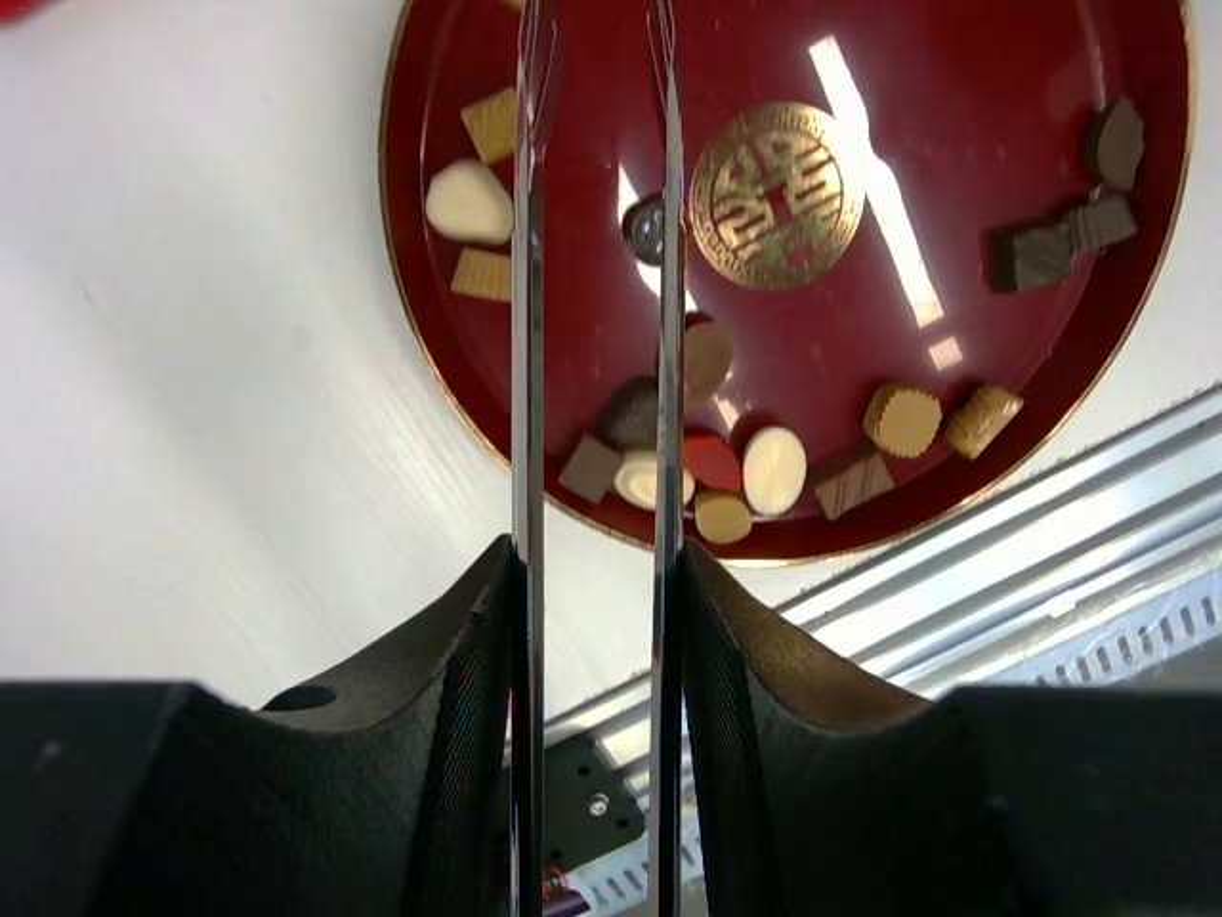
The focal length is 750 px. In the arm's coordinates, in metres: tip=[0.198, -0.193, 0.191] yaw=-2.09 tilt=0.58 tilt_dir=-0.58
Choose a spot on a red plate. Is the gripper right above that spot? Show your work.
Red plate: pixel (965, 104)
Where the gripper would land: (581, 382)
Offset right in the image ~ 0.150 m
Offset up in the image ~ 0.111 m
Image right, in the arm's axes = (cos(yaw), sin(yaw)) = (cos(-2.09), sin(-2.09)) = (-0.496, -0.868)
Image up, in the arm's axes = (-sin(yaw), cos(yaw)) = (0.868, -0.496)
Move = offset right * image right + offset up * image up = 0.150 * (-0.496, -0.868) + 0.111 * (0.868, -0.496) = (0.022, -0.185) m
New position = tip + move = (0.198, -0.193) + (0.022, -0.185) = (0.220, -0.378) m
Length of the move = sqrt(0.022**2 + (-0.185)**2) = 0.186 m
Lined up (within 0.02 m)? 0.186 >= 0.02, so no
